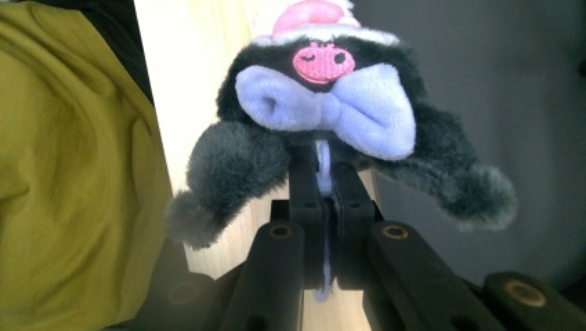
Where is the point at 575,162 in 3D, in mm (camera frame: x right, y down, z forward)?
(183, -2, 193)

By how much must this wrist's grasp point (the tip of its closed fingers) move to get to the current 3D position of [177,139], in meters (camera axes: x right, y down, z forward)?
(-0.094, -0.025, 0.111)

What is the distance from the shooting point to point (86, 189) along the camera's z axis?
0.270m

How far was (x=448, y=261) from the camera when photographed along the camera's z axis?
0.210 metres

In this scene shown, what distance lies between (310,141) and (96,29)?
31.1cm

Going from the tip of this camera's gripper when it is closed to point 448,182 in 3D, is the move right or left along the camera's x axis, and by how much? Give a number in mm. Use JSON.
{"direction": "right", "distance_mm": 35}

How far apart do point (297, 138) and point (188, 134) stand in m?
0.140

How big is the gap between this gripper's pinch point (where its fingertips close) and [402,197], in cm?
12.1

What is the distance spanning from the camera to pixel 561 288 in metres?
0.199

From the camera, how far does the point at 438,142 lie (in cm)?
8.7

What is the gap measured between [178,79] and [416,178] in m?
0.188

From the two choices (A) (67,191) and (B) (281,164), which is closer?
(B) (281,164)

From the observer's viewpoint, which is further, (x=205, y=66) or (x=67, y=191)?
(x=67, y=191)

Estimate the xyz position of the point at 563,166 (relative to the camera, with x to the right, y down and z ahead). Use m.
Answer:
(0.176, 0.001, 0.194)

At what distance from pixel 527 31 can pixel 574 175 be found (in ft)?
0.324

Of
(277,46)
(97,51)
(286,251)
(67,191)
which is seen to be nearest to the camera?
(286,251)

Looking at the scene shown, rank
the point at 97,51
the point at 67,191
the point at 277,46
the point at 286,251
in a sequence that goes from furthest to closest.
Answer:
the point at 97,51
the point at 67,191
the point at 277,46
the point at 286,251

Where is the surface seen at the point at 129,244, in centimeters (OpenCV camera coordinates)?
(-15.6, 7.6, 28.6)

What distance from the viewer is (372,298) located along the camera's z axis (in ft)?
0.239

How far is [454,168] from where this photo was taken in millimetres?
84

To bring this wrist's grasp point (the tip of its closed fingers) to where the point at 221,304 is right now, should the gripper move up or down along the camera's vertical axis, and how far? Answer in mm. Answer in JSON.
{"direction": "down", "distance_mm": 19}

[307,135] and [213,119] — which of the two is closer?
[307,135]

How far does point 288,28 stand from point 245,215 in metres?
0.154

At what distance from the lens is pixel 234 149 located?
9.1 centimetres

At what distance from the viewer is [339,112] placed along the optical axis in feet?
0.291

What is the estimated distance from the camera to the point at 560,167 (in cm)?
19.5

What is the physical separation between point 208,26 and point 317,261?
0.195m
